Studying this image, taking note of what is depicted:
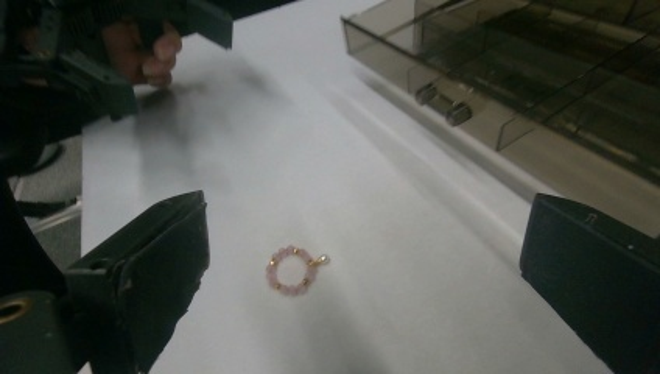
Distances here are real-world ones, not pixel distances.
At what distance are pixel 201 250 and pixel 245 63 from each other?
0.309 m

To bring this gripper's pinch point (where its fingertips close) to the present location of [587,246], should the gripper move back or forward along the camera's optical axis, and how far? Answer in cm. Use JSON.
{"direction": "back", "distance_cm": 4.3}

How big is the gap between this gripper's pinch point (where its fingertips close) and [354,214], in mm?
89

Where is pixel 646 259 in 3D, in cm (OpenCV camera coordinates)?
(5.7, 1.3, 6.1)

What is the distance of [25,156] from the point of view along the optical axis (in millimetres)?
280

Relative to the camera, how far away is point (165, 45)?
0.258 metres

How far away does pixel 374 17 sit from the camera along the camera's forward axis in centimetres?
25.9

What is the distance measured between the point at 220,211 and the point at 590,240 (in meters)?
0.193

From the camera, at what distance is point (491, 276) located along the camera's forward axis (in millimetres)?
164

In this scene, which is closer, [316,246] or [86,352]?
[86,352]

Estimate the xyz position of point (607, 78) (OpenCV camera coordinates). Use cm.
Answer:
(14.8, -5.7, 17.9)

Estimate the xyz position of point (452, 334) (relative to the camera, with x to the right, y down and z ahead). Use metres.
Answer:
(0.054, 0.065, 0.149)

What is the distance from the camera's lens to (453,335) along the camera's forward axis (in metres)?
0.148

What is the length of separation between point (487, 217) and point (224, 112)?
0.727 ft

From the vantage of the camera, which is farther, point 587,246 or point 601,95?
point 601,95

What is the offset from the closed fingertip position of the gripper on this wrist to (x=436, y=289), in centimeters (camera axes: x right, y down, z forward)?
(4.3, 4.3, 5.1)

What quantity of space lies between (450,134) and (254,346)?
180 millimetres

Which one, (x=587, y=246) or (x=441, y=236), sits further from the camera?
(x=441, y=236)

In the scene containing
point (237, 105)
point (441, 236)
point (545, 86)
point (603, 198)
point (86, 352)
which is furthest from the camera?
point (237, 105)

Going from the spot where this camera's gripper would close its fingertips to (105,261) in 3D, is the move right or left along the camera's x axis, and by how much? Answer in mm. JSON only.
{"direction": "left", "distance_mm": 48}

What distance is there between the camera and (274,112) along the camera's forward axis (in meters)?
0.282

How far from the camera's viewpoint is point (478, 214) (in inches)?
7.43

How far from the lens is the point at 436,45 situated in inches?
10.79

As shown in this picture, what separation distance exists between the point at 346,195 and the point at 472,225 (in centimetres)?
7.4

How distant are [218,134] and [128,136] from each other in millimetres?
85

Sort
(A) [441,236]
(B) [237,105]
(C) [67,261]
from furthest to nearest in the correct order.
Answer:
(C) [67,261] > (B) [237,105] > (A) [441,236]

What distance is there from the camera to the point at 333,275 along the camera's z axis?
0.577 ft
